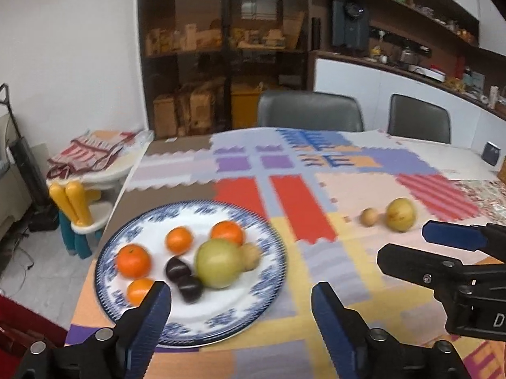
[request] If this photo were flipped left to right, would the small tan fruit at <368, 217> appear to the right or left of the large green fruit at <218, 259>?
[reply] left
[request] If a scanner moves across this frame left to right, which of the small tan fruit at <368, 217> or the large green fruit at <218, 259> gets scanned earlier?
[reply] the large green fruit
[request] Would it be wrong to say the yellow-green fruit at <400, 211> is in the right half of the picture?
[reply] no
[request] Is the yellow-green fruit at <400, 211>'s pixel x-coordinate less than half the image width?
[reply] no
